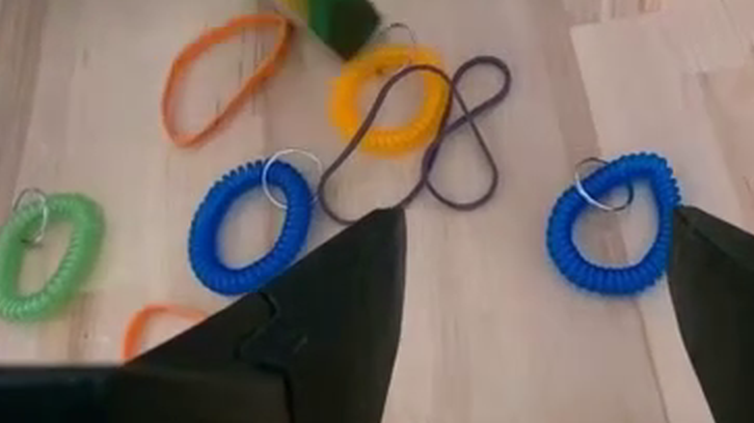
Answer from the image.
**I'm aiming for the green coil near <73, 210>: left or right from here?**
Left.

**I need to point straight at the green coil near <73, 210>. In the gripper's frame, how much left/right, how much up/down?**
Left by 181 mm, then down by 75 mm.

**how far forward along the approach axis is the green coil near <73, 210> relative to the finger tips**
154 mm.

